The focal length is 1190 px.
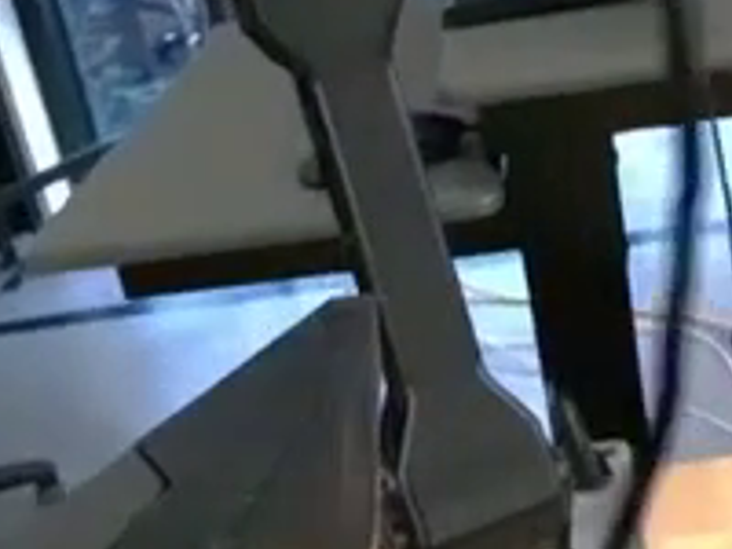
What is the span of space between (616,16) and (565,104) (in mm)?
117

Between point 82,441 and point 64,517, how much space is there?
2.382 metres

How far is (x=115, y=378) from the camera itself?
2.575 meters

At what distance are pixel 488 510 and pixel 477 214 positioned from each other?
326 millimetres

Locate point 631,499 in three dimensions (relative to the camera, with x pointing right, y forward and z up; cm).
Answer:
(14.7, 65.6, -12.2)

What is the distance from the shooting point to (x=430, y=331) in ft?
1.704

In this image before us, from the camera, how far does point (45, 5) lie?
3.124 meters

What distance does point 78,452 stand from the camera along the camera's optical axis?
2.350 meters

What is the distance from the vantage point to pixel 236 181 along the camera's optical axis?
921mm

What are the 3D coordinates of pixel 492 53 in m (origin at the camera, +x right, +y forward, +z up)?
(0.093, 0.839, 0.160)

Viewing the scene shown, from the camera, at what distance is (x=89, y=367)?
8.685 ft

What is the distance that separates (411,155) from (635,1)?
1.401 feet

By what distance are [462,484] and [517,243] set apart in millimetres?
342

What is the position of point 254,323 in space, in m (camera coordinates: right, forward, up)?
(-0.237, 2.670, -0.103)

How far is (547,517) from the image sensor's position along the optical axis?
534mm

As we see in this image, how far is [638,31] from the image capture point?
0.812 metres

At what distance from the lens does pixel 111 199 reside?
0.946m

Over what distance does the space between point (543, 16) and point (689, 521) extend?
1.289 ft
